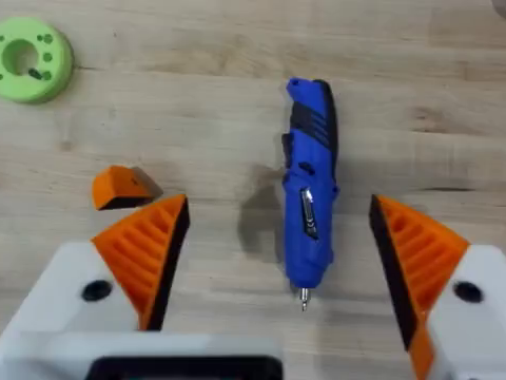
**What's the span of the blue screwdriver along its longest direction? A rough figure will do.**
approx. 0.20 meters

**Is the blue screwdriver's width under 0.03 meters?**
no

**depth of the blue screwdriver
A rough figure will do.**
approx. 0.37 meters

